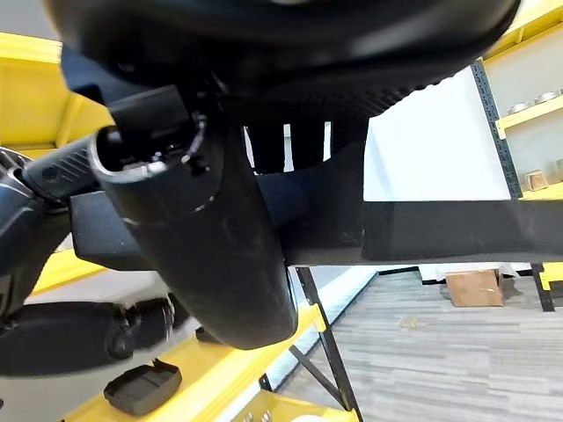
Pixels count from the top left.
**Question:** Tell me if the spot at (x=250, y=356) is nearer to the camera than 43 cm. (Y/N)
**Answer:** N

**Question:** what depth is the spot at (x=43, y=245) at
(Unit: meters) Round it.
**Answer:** 0.15 m

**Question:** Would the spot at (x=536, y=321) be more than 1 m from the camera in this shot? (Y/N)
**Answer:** Y

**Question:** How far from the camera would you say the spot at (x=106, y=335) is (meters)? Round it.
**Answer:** 0.16 m

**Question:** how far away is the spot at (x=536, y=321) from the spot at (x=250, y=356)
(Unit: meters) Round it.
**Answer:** 1.56 m

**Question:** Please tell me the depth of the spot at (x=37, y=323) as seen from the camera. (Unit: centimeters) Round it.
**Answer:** 16 cm

